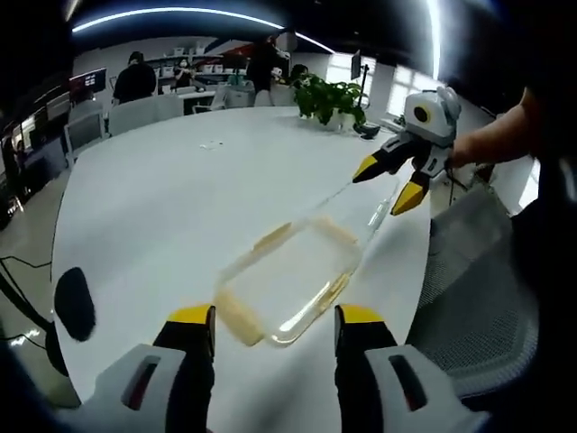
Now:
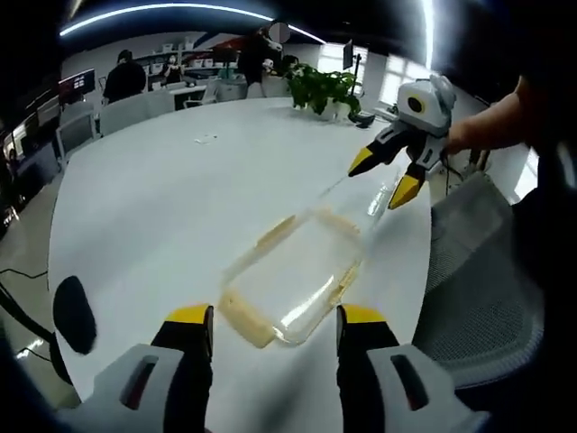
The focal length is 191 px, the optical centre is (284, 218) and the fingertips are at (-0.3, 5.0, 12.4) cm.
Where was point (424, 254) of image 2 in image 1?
[420, 265]
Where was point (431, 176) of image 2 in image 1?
[435, 185]
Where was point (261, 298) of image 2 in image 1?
[256, 299]
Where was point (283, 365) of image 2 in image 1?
[273, 364]
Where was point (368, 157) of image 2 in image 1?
[373, 164]
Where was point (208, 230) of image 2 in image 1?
[208, 233]
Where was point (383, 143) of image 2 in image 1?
[389, 152]
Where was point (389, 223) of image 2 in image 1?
[388, 233]
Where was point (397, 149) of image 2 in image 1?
[402, 160]
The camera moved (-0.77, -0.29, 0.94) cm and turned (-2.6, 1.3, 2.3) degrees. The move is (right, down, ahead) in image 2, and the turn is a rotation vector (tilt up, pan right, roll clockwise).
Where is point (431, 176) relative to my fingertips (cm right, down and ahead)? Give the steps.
In image 1: (435, 185)
Lens distortion: too large to triangulate
Depth ≈ 19.0 cm
Right of the camera ≈ 19.2 cm
Down from the camera ≈ -5.5 cm
From the fingertips = (right, down, depth) - fingertips = (19.2, -5.5, 19.0) - (-0.3, 5.0, 12.4) = (19.5, -10.5, 6.6) cm
Between the fingers? no
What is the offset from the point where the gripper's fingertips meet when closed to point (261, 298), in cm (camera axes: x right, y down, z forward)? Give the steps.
In image 1: (256, 299)
Lens distortion: small
With the camera's turn undone = (256, 299) rotated by (2.6, -1.3, -2.3) degrees = (255, 290)
Shift in y = 290 - 298 = -8 px, too small to triangulate
Depth ≈ 18.0 cm
Right of the camera ≈ -2.3 cm
Down from the camera ≈ 8.1 cm
From the fingertips = (right, down, depth) - fingertips = (-2.3, 8.1, 18.0) - (-0.3, 5.0, 12.4) = (-2.0, 3.1, 5.6) cm
Between the fingers? no
